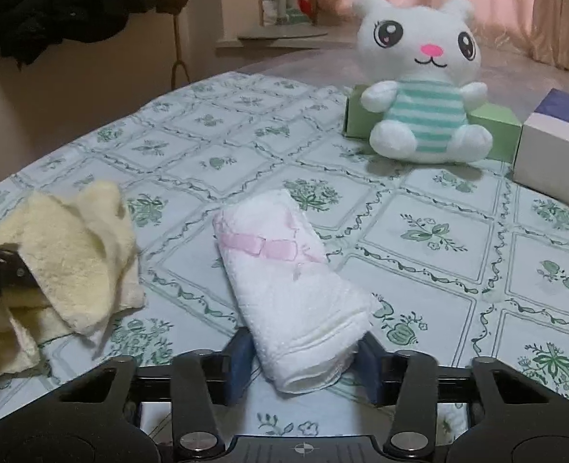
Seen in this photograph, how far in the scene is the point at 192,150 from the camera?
14.12 inches

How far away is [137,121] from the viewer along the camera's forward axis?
438 millimetres

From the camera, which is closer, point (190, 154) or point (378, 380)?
point (378, 380)

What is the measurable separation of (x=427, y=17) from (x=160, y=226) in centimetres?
29.2

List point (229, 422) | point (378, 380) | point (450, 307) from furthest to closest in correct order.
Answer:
1. point (450, 307)
2. point (229, 422)
3. point (378, 380)

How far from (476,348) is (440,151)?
0.20 metres

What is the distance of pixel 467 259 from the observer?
21.0 cm

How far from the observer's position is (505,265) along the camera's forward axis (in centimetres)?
20.3

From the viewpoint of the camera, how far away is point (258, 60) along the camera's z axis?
1367 mm

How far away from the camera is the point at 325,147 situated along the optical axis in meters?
0.35

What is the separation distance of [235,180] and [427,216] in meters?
0.16

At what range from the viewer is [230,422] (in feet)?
0.45

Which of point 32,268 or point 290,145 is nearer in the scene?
point 32,268

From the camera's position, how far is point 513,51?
4.405ft

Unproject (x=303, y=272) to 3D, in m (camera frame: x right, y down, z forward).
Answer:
(0.008, 0.017, 0.152)

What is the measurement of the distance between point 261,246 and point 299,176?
14.7 centimetres

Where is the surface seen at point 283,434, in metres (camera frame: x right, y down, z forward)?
(-0.001, 0.083, 0.131)

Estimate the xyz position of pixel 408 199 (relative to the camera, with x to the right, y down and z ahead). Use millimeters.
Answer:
(96, -25, 269)

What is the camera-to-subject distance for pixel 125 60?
1155 millimetres

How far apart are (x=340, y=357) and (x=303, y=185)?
7.15 inches

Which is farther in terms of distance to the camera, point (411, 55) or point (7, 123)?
point (7, 123)

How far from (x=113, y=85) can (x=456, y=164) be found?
127.1 centimetres

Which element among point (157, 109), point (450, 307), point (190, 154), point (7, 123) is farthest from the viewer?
point (7, 123)
